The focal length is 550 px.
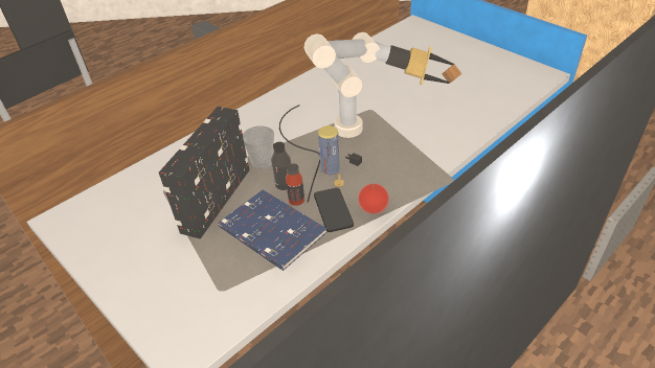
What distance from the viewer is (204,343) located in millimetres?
1122

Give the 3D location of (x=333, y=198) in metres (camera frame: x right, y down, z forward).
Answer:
(0.015, 0.037, 1.410)

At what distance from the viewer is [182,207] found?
1.276 metres

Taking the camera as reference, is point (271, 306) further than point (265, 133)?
No

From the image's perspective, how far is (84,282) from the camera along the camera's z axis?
1258mm

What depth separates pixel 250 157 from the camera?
150.0 centimetres

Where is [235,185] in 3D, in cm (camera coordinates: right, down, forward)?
(-24.3, 0.5, 145.9)

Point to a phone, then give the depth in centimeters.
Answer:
[333,209], 137.9 centimeters

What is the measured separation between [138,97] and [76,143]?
21.0cm

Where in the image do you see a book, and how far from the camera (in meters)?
[272, 229], 1.331 meters

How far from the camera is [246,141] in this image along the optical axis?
1505 millimetres

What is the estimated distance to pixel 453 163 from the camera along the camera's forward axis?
149.9 centimetres

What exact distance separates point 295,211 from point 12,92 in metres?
1.621

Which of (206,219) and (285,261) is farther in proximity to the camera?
(206,219)

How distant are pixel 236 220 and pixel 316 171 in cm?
26.7

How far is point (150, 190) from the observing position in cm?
147.9

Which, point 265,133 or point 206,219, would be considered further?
point 265,133

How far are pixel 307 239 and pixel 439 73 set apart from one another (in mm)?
861

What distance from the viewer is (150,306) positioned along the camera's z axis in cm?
119.8

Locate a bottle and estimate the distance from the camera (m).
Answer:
(279,164), 1.394 m
